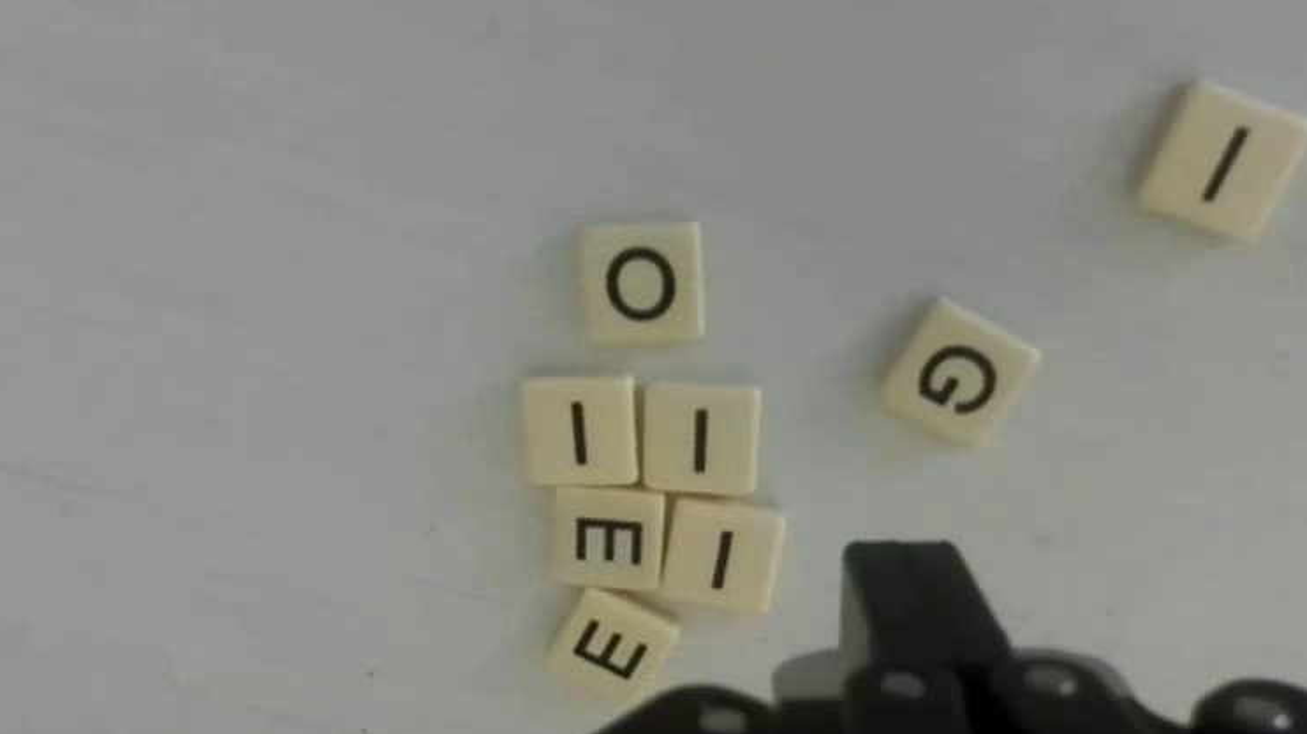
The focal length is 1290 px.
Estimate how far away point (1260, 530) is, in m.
0.210
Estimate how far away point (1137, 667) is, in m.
0.222
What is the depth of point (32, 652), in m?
0.240
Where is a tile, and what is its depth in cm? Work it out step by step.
Position in the image: (1228, 150)
Opposite edges: (1162, 138), (1285, 187)
Size in the image = sqrt((1285 - 1162)^2 + (187 - 138)^2) = 132 px
True size: about 1.9 cm
Distance from the camera = focal length * true size / size in the image = 1290 * 1.9 / 132 = 18.6 cm
